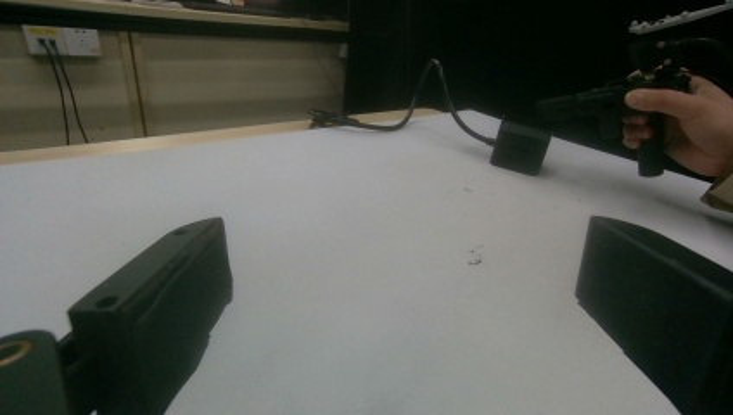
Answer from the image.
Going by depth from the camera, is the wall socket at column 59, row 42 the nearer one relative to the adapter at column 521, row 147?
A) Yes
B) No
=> B) No
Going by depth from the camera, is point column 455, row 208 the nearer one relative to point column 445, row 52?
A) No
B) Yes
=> B) Yes
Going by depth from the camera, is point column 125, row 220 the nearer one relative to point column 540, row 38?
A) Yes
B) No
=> A) Yes
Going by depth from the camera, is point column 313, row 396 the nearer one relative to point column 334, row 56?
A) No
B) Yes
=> B) Yes
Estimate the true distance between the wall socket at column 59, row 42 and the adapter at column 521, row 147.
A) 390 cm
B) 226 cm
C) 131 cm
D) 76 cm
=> C) 131 cm
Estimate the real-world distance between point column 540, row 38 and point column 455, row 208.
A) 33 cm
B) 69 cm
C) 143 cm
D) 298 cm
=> B) 69 cm
